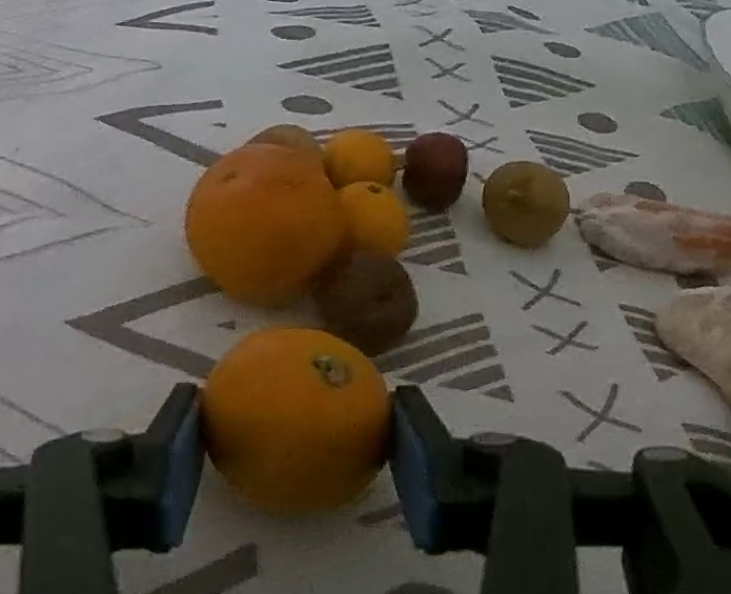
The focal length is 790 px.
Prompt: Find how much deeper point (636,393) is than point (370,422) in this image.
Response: 7 cm

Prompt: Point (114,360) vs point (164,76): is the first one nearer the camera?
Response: yes

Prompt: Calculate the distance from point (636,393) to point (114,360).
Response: 14 cm

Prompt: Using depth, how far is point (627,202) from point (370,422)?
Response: 15 cm

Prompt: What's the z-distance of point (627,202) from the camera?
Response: 25 cm

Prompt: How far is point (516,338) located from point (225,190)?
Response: 9 cm

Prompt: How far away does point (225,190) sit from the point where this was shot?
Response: 19 cm

